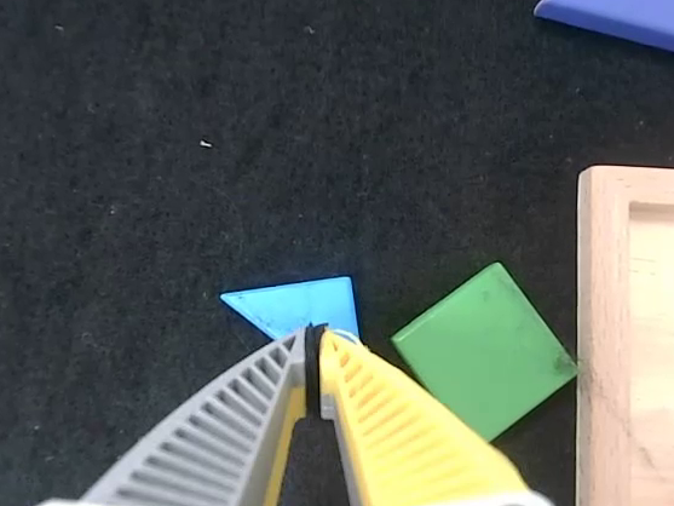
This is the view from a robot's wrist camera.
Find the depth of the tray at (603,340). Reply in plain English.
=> The depth of the tray at (603,340) is 144 millimeters.
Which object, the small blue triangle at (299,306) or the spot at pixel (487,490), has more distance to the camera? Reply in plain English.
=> Of the small blue triangle at (299,306) and the spot at pixel (487,490), the more distant from the viewpoint is the small blue triangle at (299,306).
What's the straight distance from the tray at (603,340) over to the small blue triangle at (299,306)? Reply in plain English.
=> The estimated distance from the small blue triangle at (299,306) to the tray at (603,340) is 80 millimeters.
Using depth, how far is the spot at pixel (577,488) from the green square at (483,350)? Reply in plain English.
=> The green square at (483,350) lies at a distance from the spot at pixel (577,488) of about 44 millimeters.
